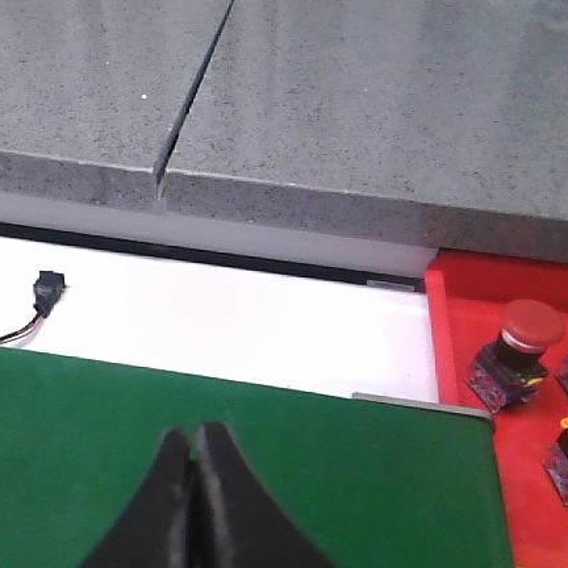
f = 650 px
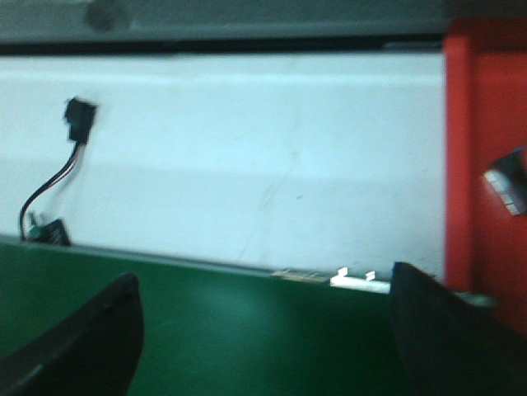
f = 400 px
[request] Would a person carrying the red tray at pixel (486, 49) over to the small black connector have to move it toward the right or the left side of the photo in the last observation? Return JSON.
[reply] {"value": "left"}
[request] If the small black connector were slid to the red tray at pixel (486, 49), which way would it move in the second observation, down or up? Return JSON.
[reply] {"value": "up"}
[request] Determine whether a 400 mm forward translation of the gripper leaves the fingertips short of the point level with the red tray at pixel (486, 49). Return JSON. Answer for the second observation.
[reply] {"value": false}
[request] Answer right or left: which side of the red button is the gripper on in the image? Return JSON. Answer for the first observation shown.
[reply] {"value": "left"}
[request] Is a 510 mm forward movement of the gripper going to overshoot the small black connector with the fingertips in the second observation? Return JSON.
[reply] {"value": true}
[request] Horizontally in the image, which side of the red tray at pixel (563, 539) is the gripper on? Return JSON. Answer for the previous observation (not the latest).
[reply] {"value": "left"}
